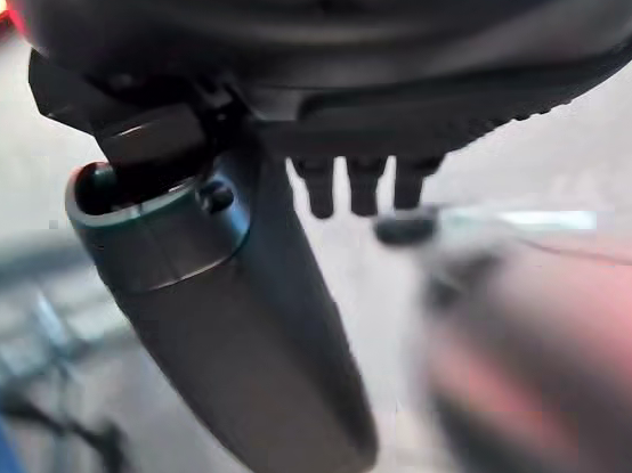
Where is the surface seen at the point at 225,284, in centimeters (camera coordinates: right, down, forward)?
(-1.7, 0.9, 6.6)

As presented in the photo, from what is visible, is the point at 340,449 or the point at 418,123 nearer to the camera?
the point at 418,123

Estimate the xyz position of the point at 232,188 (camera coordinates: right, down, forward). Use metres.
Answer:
(-0.015, -0.009, 0.063)

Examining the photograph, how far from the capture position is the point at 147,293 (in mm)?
66

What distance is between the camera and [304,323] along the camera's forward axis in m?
0.078

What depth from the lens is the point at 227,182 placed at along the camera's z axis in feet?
0.207

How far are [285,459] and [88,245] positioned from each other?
0.244ft

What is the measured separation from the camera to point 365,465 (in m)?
0.100

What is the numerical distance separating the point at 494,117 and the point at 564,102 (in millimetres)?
12

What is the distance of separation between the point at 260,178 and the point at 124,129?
24 millimetres

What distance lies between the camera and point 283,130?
0.228 feet

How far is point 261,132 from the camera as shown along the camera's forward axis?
2.73 inches

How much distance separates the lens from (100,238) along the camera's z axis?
0.063m

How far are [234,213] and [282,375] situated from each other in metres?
0.040

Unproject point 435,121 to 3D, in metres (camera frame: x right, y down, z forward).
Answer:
(0.022, -0.021, 0.065)

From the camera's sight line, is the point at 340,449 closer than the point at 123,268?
No

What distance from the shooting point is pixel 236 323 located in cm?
7.0

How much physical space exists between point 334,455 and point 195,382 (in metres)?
0.046

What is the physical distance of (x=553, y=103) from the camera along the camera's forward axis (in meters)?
0.061

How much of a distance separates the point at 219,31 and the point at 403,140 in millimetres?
38
